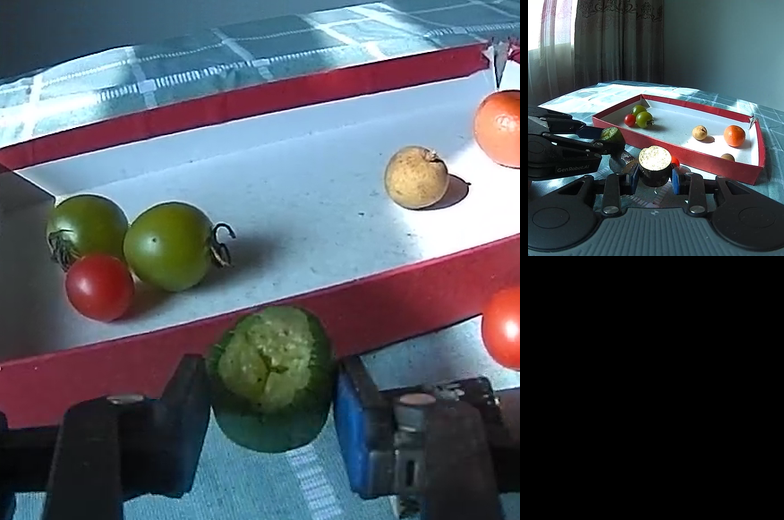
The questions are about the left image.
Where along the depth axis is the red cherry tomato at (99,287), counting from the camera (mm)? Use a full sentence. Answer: The distance between the lens and the red cherry tomato at (99,287) is 236 millimetres.
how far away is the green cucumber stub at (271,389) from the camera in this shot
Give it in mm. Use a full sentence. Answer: The camera is separated from the green cucumber stub at (271,389) by 143 millimetres.
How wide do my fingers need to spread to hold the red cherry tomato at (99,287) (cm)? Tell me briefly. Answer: The red cherry tomato at (99,287) is roughly 2.7 centimetres across.
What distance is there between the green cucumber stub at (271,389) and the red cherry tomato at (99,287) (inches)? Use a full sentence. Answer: The distance separating the green cucumber stub at (271,389) and the red cherry tomato at (99,287) is roughly 4.5 inches.
